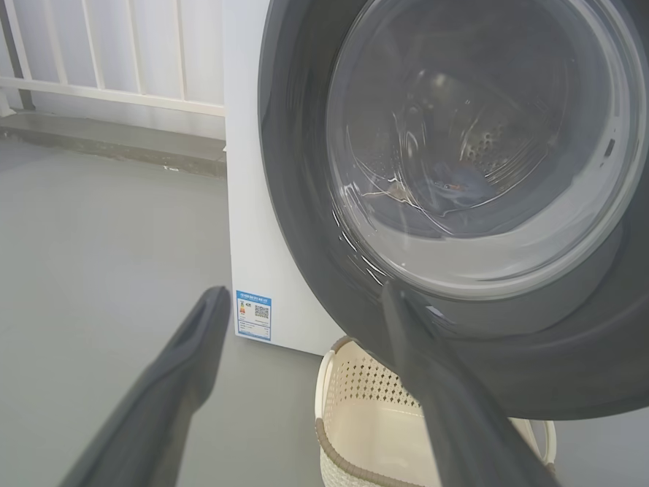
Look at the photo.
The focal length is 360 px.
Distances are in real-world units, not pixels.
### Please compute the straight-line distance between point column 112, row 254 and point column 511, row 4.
About 0.974 meters

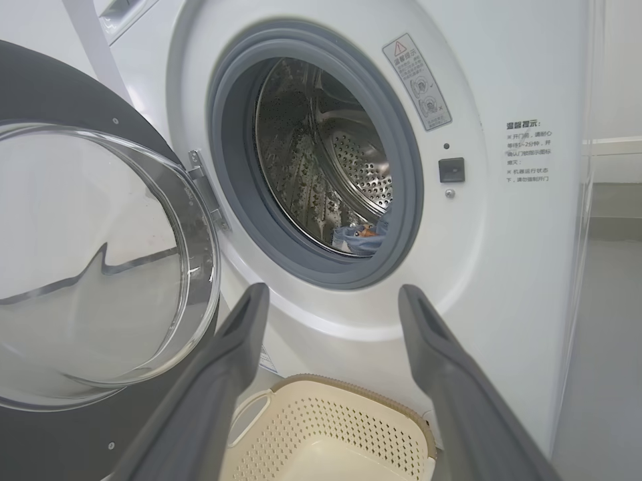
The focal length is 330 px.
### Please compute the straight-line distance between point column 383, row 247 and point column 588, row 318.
About 0.610 meters

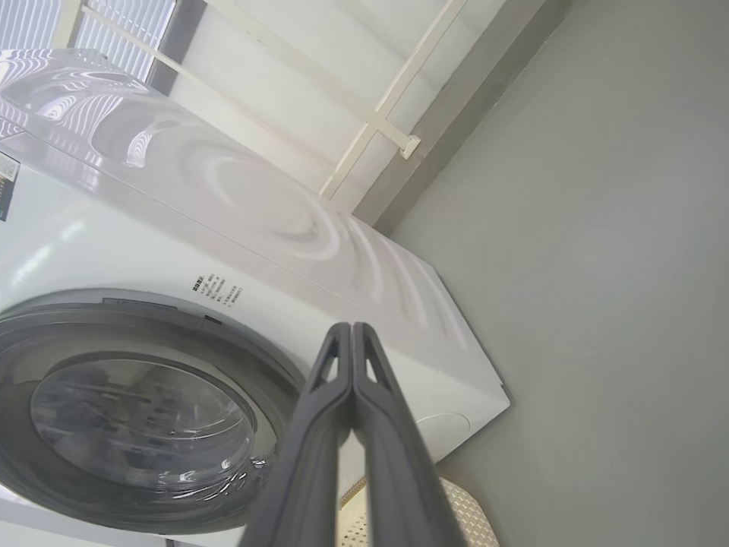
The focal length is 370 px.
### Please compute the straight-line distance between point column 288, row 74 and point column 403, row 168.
About 0.471 meters

